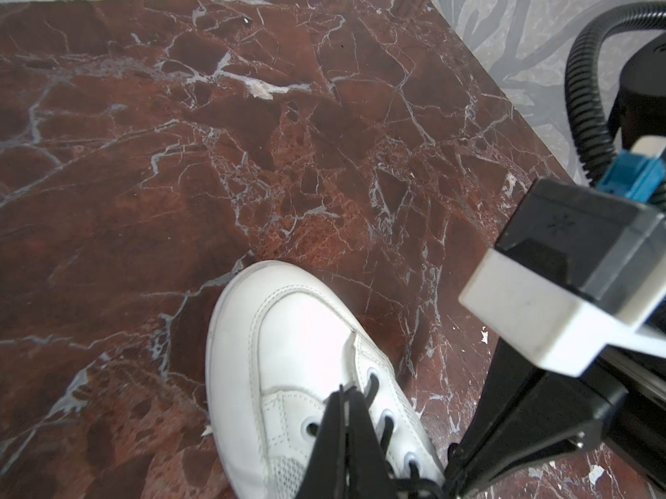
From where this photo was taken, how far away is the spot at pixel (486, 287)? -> 8.5 centimeters
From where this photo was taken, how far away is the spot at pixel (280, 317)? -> 14.0 centimeters
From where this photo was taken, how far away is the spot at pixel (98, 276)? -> 15.8 centimeters
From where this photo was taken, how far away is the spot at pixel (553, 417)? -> 11.4 centimeters
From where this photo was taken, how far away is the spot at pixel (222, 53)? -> 25.0 centimeters
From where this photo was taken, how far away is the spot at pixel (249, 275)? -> 15.2 centimeters
